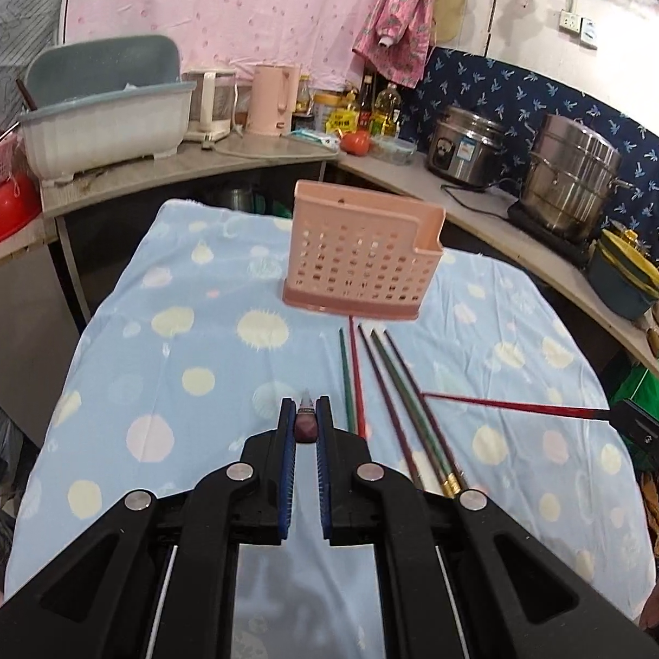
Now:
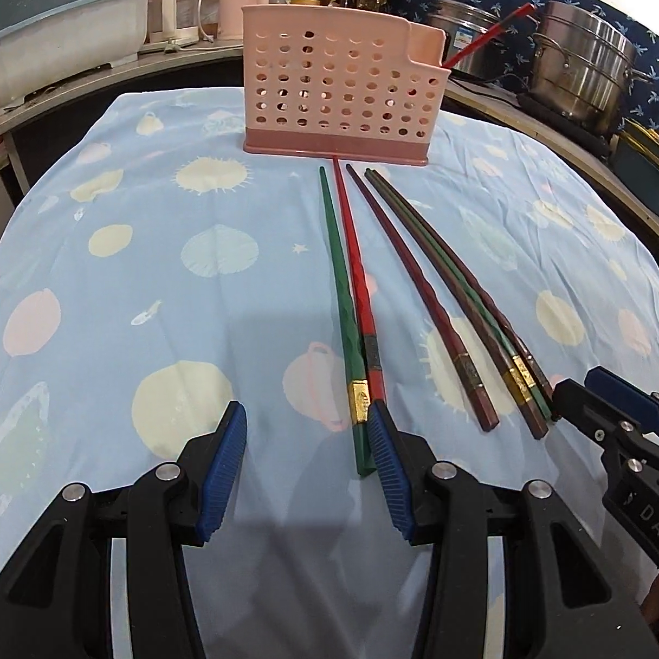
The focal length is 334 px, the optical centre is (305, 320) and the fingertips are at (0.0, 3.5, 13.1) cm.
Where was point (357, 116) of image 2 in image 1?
[371, 288]
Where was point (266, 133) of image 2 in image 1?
[302, 293]
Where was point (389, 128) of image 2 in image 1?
[392, 296]
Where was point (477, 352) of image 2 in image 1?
[426, 473]
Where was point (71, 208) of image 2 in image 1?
[156, 341]
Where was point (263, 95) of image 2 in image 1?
[304, 267]
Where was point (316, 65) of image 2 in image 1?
[346, 251]
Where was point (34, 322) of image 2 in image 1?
[152, 439]
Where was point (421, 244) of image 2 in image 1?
[402, 398]
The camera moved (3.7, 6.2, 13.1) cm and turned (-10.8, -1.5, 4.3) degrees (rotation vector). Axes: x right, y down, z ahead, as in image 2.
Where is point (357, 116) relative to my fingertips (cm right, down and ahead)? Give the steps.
In image 1: (371, 288)
Lens distortion: too large to triangulate
Depth ≈ 25.7 cm
Right of the camera ≈ 4.7 cm
Down from the camera ≈ -18.3 cm
Offset = (right, down, depth) - fingertips = (4.7, -18.3, 25.7) - (0.0, 3.5, 13.1) = (4.7, -21.8, 12.6) cm
Is that point where the fingertips would close? no
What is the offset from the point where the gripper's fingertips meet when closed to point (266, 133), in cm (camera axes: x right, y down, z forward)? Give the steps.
In image 1: (302, 293)
Lens distortion: too large to triangulate
Depth ≈ 27.5 cm
Right of the camera ≈ -3.6 cm
Down from the camera ≈ -17.4 cm
Offset = (right, down, depth) - fingertips = (-3.6, -17.4, 27.5) - (0.0, 3.5, 13.1) = (-3.6, -20.9, 14.4) cm
Is that point where the fingertips would close? no
